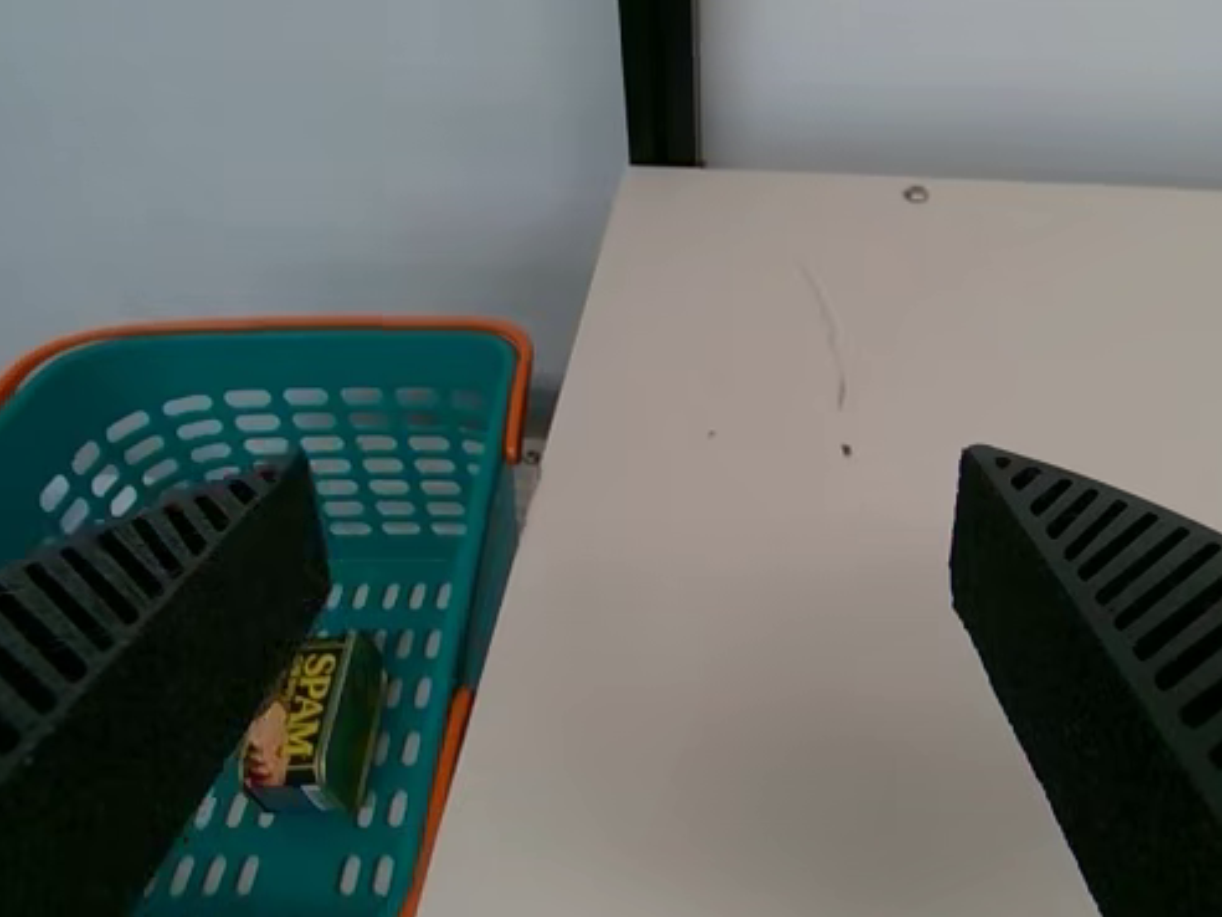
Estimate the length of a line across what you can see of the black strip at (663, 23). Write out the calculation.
Real size ≈ 3.9 cm
Edges: (621, 26), (693, 22)
Apparent size = √((693 - 621)² + (26 - 22)²) = 72 px
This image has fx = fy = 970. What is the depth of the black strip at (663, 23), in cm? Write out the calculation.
Depth = focal length × real size / apparent size = 970 × 3.9 / 72 = 52.5 cm
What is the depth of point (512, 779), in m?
0.317
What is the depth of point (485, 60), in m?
0.579
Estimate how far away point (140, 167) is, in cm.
65.2
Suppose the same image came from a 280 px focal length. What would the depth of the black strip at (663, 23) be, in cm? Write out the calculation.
Depth = focal length × real size / apparent size = 280 × 3.9 / 72 = 15.2 cm
